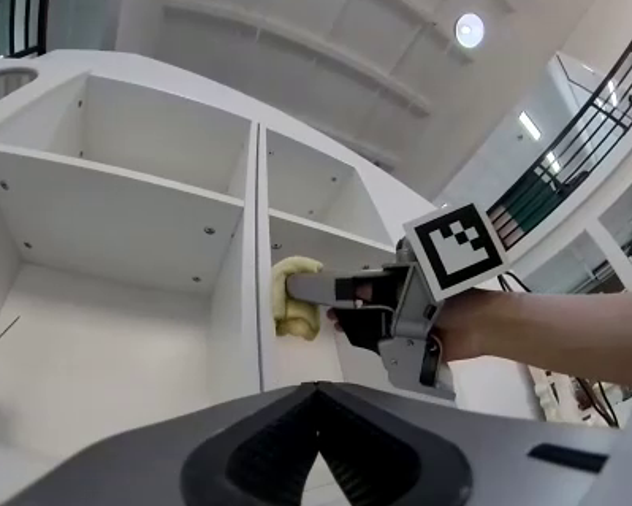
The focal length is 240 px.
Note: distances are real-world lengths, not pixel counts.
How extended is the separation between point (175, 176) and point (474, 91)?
5257mm

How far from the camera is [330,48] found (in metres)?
3.055

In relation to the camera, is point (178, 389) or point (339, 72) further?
point (339, 72)

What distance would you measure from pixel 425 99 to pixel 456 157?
1266 mm

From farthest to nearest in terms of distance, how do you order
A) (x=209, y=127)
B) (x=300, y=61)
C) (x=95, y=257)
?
(x=300, y=61)
(x=209, y=127)
(x=95, y=257)

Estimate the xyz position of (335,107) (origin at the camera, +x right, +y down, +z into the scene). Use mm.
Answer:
(337, -2531, 3787)

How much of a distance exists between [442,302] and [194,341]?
40.0cm

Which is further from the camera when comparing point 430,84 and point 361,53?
point 430,84

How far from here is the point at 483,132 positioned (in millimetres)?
3769

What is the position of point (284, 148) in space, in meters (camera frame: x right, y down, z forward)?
(-0.076, -0.254, 0.551)

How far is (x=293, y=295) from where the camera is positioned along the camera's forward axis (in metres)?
0.233

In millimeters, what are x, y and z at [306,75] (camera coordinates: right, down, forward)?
(-138, -2826, 3311)

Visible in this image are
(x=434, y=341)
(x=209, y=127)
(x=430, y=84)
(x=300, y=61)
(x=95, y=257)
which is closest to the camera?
(x=434, y=341)

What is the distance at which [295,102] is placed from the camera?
141.59 inches

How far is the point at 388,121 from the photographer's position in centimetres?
407.7

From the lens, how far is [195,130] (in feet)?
1.579

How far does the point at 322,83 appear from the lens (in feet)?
11.326

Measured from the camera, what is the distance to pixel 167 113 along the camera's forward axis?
43.7cm

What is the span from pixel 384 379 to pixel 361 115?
4.539m

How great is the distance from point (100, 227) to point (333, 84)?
428.0 centimetres

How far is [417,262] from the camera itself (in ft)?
0.568

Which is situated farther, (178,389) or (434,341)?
(178,389)

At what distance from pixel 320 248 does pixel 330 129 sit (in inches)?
169.79
